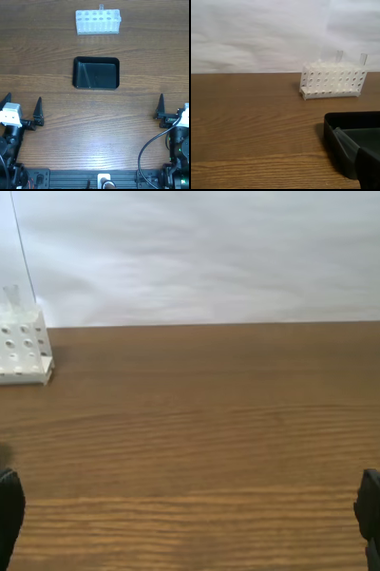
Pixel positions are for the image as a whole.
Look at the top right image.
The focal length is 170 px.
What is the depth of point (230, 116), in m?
0.404
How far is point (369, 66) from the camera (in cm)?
68.8
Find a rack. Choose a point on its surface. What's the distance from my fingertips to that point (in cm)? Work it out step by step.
Where the fingertips would meet: pixel (271, 157), depth ≈ 9.7 cm
Rack: pixel (333, 81), depth ≈ 47.9 cm
Forward = object depth - fingertip depth = 47.9 - 9.7 = 38.2 cm
Right of the fingertips ≈ 17.4 cm
Down from the fingertips ≈ -7.4 cm
Total distance = sqrt(forward^2 + right^2 + down^2) = sqrt(38.2^2 + 17.4^2 + (-7.4)^2) = 42.6 cm
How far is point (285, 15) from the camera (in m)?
0.545
